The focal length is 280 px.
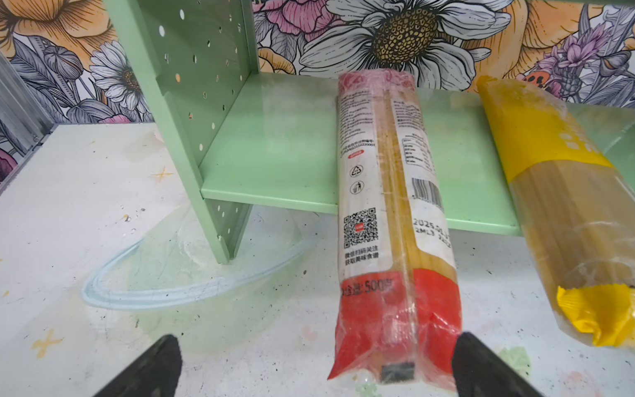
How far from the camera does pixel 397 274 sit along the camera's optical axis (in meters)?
0.147

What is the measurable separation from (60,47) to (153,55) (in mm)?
425

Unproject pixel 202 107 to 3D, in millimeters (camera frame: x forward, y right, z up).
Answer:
(242, -100, 74)

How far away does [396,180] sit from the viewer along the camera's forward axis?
19.1cm

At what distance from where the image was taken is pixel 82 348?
268 mm

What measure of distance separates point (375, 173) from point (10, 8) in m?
0.553

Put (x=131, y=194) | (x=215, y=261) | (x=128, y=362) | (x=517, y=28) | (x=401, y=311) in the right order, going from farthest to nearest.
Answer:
(x=517, y=28) → (x=131, y=194) → (x=215, y=261) → (x=128, y=362) → (x=401, y=311)

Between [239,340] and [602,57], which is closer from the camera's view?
[239,340]

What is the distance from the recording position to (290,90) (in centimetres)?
33.0

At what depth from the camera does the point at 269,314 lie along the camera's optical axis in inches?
11.59

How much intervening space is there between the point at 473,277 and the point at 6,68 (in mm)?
720

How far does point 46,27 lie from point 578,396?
29.99 inches

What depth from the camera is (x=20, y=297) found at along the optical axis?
296mm

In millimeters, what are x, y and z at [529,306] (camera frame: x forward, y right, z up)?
(307, 231, -110)

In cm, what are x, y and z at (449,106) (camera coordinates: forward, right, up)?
(32.0, 15.2, 10.0)

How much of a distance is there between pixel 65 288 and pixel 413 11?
0.565m

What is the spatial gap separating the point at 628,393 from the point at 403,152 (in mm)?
302

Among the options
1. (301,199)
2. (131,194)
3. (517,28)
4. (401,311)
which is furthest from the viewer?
(517,28)

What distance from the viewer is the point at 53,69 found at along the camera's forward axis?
17.56 inches

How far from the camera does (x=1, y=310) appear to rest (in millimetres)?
287

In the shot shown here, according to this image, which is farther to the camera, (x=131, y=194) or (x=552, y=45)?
(x=552, y=45)

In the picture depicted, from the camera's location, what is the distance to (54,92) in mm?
472

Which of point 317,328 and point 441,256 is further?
point 317,328
